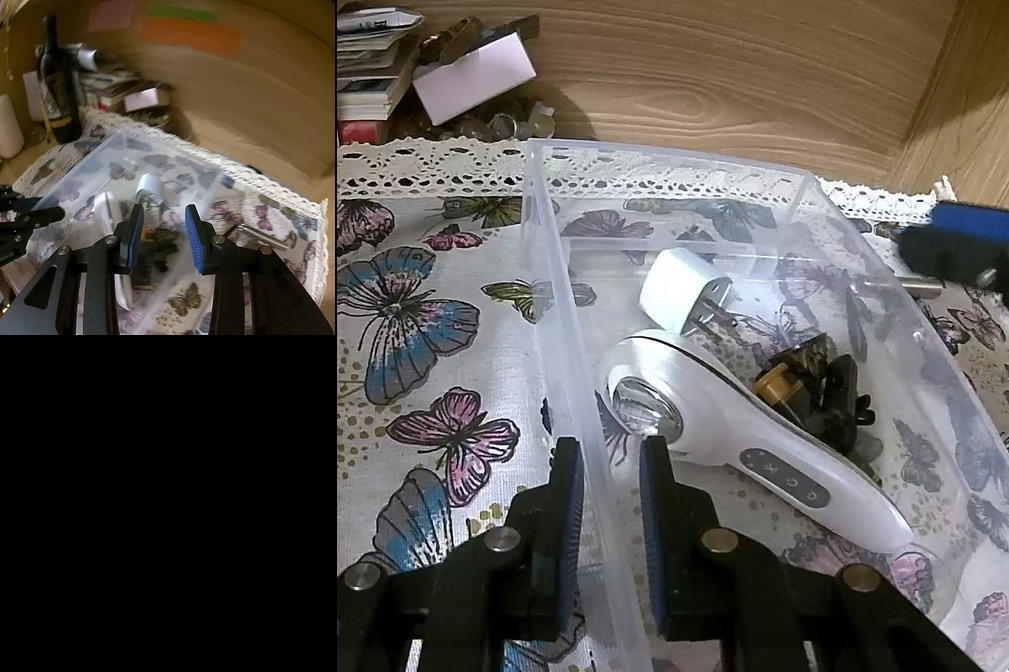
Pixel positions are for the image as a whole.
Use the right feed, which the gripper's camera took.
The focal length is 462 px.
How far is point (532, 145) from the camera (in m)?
0.20
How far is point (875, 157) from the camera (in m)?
0.45
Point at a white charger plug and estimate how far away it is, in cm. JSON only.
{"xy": [682, 290], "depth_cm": 21.0}
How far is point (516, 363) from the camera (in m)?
0.20
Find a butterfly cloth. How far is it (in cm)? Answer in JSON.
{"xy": [406, 316], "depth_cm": 20.7}
